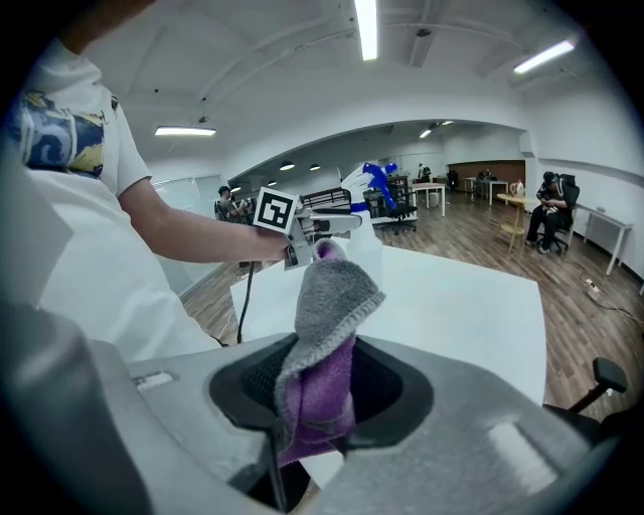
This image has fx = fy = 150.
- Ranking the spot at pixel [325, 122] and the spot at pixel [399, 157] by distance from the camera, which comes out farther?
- The spot at pixel [399, 157].
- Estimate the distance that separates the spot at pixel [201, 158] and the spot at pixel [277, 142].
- 6.7 feet.
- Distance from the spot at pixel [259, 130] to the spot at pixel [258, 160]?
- 2.4 feet.
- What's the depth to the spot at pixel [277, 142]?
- 9.5 feet.
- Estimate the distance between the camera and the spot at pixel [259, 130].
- 9.2 feet.
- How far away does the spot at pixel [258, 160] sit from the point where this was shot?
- 10.5 feet.
